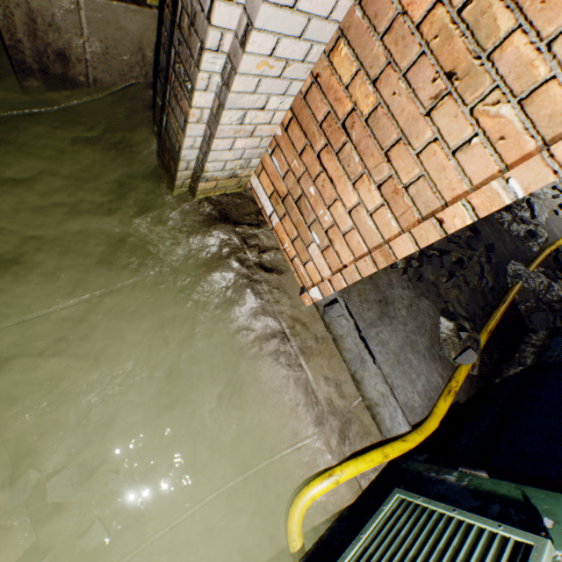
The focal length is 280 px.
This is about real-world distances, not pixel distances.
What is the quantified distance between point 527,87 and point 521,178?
24 cm

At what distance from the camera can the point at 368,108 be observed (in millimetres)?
1124

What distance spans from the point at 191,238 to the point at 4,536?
1.63 metres

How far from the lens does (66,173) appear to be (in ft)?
5.65

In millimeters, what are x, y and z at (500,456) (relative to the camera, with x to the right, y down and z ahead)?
(1394, 1115, 1788)

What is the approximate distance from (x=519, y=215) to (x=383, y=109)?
4.15 meters

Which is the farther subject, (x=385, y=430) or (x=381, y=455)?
(x=385, y=430)

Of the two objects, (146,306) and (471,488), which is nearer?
(471,488)

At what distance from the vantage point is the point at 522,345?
9.21 feet

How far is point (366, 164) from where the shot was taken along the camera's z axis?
3.96 ft

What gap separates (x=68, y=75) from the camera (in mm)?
1626

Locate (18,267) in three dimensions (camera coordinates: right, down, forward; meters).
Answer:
(-1.40, -0.07, 1.50)

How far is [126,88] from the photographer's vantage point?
187 centimetres

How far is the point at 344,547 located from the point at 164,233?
1871mm

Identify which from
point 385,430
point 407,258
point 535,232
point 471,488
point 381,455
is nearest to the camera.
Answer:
point 471,488

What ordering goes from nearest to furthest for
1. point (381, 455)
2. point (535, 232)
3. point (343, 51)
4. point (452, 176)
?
point (452, 176)
point (343, 51)
point (381, 455)
point (535, 232)

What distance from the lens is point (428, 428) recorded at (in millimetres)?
1871

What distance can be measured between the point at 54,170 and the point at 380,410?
2.51 m

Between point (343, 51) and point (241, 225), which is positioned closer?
point (343, 51)

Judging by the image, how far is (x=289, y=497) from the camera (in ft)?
5.02

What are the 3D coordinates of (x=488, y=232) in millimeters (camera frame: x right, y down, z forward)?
(2546, -598, 3445)

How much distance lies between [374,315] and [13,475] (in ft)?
7.26

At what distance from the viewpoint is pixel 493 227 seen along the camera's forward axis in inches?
140
